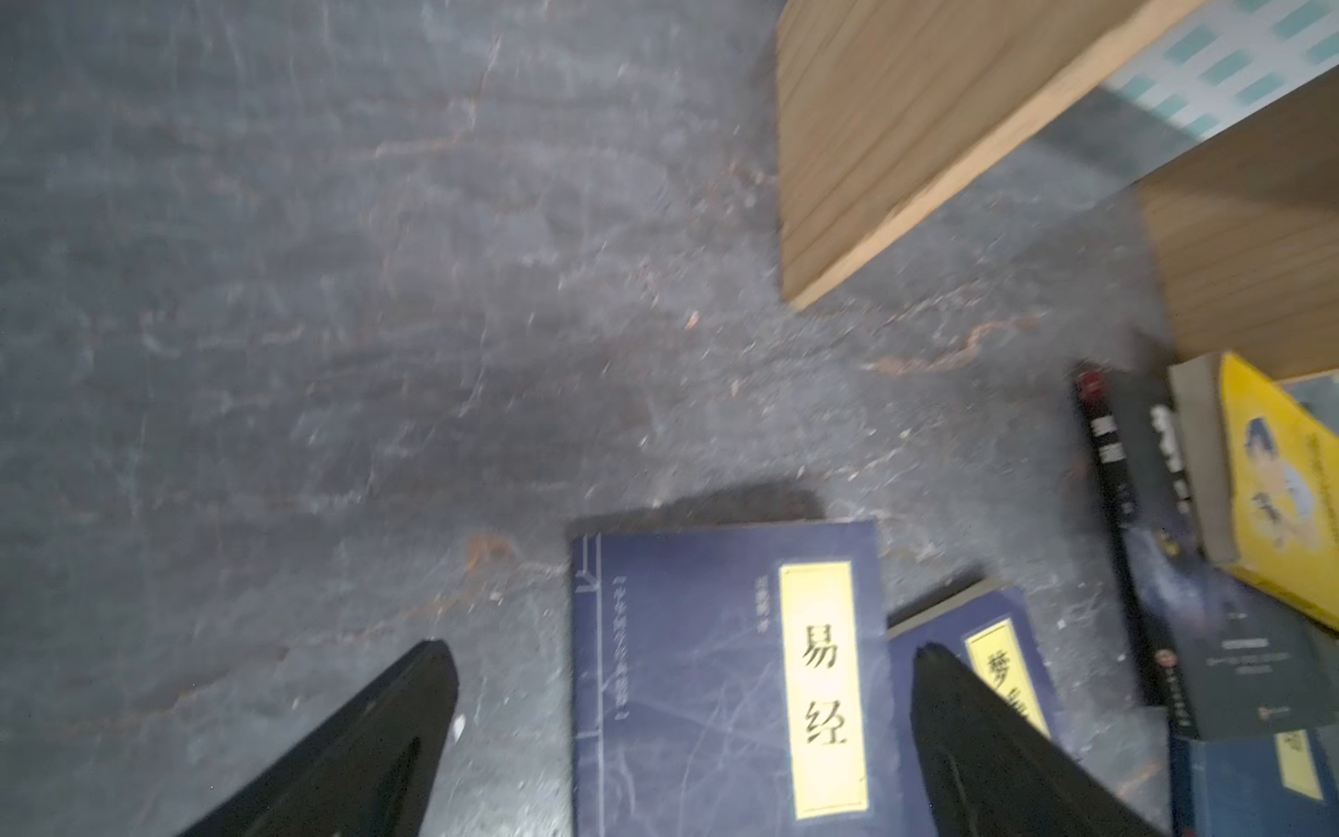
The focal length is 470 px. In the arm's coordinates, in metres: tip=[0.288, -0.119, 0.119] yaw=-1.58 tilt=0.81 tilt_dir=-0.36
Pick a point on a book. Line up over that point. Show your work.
Book: pixel (732, 681)
Where the gripper would land: (585, 612)
Error right in the picture ≈ 0.060 m
Error up in the picture ≈ -0.026 m
Picture right, in the arm's axes = (cos(yaw), sin(yaw)) = (cos(-1.58), sin(-1.58)) = (-0.009, -1.000)
Picture up, in the arm's axes = (-sin(yaw), cos(yaw)) = (1.000, -0.009)
Move = error right × picture right + error up × picture up = 0.060 × (-0.009, -1.000) + (-0.026) × (1.000, -0.009) = (-0.027, -0.060) m
Target = tip + move = (0.288, -0.119) + (-0.027, -0.060) = (0.261, -0.179) m
Distance to move = √((-0.027)² + (-0.060)²) = 0.066 m
Already lined up (within 0.02 m)? 0.066 ≥ 0.02, so no
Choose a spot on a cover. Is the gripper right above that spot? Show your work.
Cover: pixel (1234, 652)
Where the gripper would land: (585, 612)
Error right in the picture ≈ 0.397 m
Error up in the picture ≈ -0.036 m
Picture right, in the arm's axes = (cos(yaw), sin(yaw)) = (cos(-1.58), sin(-1.58)) = (-0.009, -1.000)
Picture up, in the arm's axes = (-sin(yaw), cos(yaw)) = (1.000, -0.009)
Move = error right × picture right + error up × picture up = 0.397 × (-0.009, -1.000) + (-0.036) × (1.000, -0.009) = (-0.040, -0.397) m
Target = tip + move = (0.288, -0.119) + (-0.040, -0.397) = (0.248, -0.516) m
Distance to move = √((-0.040)² + (-0.397)²) = 0.399 m
Lined up (within 0.02 m)? 0.399 ≥ 0.02, so no
